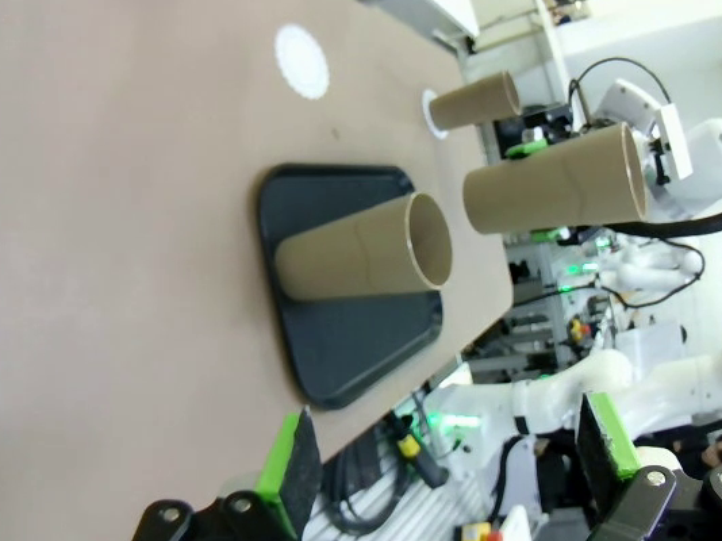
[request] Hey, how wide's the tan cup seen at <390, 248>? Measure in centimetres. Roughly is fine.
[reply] 7 centimetres
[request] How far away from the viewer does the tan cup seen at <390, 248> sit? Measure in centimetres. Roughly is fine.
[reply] 39 centimetres
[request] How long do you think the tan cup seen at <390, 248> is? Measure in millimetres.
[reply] 170 millimetres
